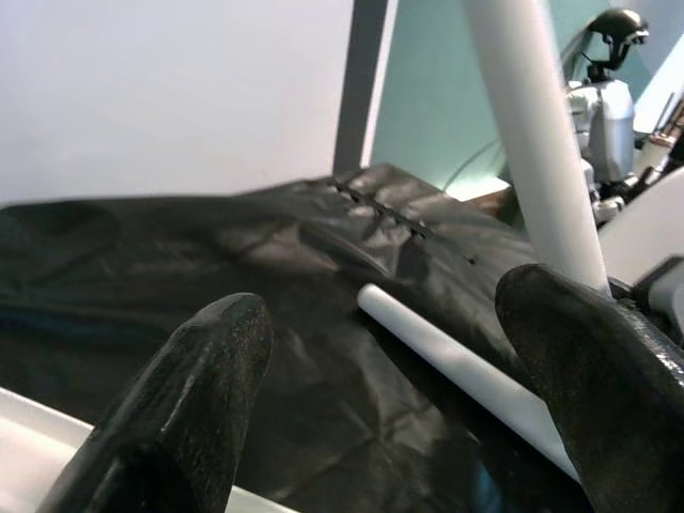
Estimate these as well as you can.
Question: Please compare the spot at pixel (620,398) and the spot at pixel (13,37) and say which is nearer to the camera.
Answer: The spot at pixel (620,398)

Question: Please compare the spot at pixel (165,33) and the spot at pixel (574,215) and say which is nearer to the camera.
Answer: The spot at pixel (574,215)

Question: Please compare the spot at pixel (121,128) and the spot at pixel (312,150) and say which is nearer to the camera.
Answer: The spot at pixel (121,128)

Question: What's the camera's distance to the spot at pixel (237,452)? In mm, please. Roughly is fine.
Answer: 78 millimeters

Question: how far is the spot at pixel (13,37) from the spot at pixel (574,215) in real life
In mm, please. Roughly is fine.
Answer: 419 millimeters

